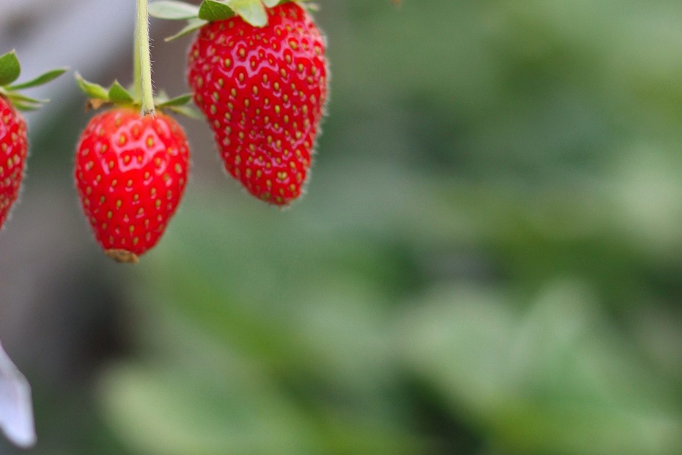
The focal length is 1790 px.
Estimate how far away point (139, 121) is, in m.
0.382
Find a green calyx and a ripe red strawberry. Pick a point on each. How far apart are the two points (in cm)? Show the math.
Green calyx: at (249, 3), depth: about 38.7 cm
Ripe red strawberry: at (263, 97), depth: about 38.3 cm
Difference in the image plane: about 2.1 cm
Depth difference = 38.7 - 38.3 = 0.4 cm
Straight-line distance = sqrt(difference in the image plane^2 + depth difference^2) = sqrt(2.1^2 + 0.4^2) = 2.1 cm
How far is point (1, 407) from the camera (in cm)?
32.5
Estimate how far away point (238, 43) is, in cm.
38.7
